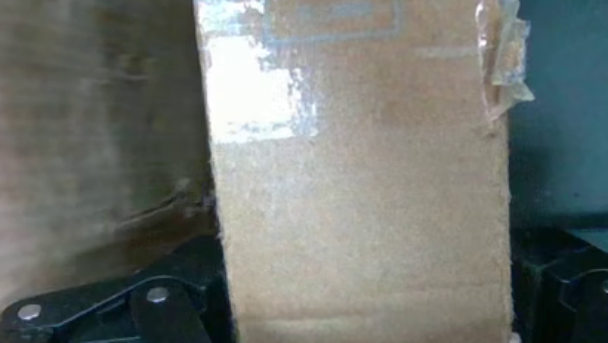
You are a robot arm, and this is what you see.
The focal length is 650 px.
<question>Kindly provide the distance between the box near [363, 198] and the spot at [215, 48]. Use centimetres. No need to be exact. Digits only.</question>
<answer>4</answer>
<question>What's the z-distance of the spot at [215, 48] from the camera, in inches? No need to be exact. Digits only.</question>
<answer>5</answer>
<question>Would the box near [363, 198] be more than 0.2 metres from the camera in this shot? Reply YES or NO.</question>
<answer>NO</answer>
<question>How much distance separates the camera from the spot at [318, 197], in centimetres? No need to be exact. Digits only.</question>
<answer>12</answer>
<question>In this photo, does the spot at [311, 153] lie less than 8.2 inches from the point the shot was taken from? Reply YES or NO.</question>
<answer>YES</answer>
